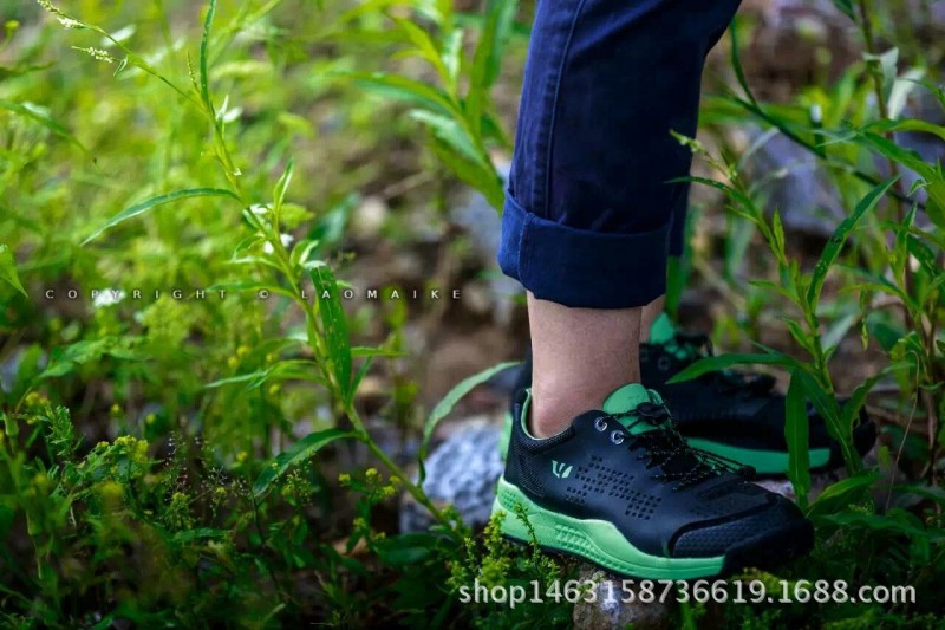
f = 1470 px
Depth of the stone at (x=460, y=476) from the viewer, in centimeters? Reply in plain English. Looks like 133.0 cm.
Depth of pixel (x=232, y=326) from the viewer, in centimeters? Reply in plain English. Looks like 133.8 cm.
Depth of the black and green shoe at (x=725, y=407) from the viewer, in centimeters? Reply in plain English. Looks like 123.6 cm.
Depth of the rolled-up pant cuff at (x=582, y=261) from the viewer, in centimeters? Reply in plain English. Looks like 106.7 cm.
